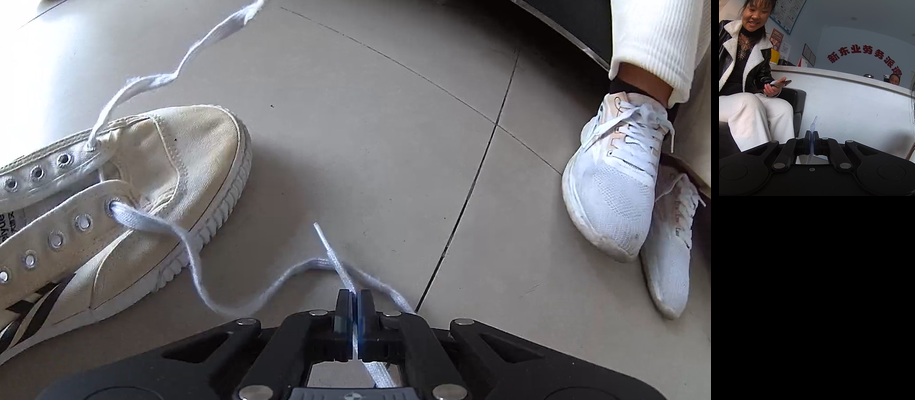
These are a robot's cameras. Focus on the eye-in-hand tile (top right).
Operator: In this picture, how far from the camera is the white counter @ column 850, row 96?
Robot: 0.89 m.
Operator: is point column 833, row 34 further away than 6 m from cam
Robot: No.
Operator: How far into the scene is point column 905, row 81, counting from the camera?
Robot: 2.93 m.
Operator: camera to point column 814, row 7 longer than camera to point column 839, row 79?
Robot: Yes.
Operator: Given point column 839, row 36 and point column 795, row 54, return the one closer to the camera.
Robot: Point column 795, row 54.
Operator: How far is point column 849, row 91 from me, looking through this camera?
Robot: 0.89 m.
